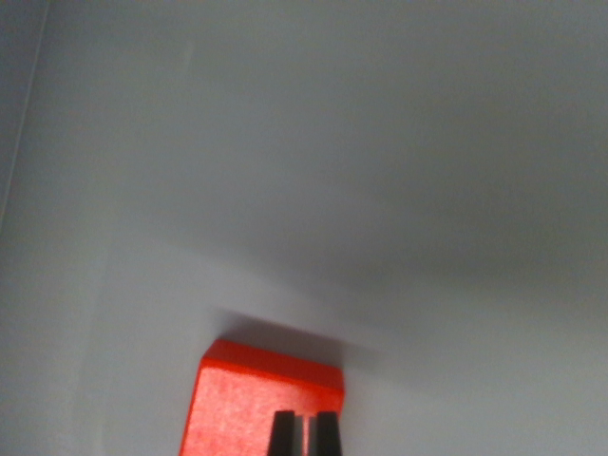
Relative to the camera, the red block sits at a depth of 16.9 centimetres.
